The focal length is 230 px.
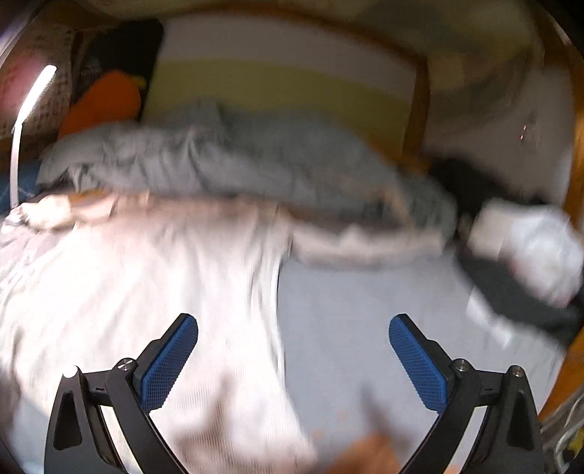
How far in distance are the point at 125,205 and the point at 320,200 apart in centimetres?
47.7

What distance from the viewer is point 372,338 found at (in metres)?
0.22

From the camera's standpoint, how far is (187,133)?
2.157 feet

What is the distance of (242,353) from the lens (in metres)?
0.19

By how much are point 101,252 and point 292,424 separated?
341mm

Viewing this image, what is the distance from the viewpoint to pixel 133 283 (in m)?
0.23

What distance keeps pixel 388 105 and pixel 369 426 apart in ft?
4.71

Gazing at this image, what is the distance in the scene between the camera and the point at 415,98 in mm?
1081

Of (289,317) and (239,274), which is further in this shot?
(239,274)

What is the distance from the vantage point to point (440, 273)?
361 millimetres

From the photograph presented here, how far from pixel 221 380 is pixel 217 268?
0.16 m

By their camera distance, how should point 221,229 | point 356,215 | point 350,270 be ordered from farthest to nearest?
point 356,215 → point 221,229 → point 350,270

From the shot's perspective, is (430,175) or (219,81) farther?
(219,81)

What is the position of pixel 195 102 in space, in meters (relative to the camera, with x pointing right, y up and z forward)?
(-0.454, 0.642, 0.891)

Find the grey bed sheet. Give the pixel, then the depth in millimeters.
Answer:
(369, 304), 275 millimeters

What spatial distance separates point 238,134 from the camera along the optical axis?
0.87m

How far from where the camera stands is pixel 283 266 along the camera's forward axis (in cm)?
32.4

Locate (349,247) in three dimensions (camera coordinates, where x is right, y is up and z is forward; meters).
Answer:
(0.104, -0.018, 0.409)
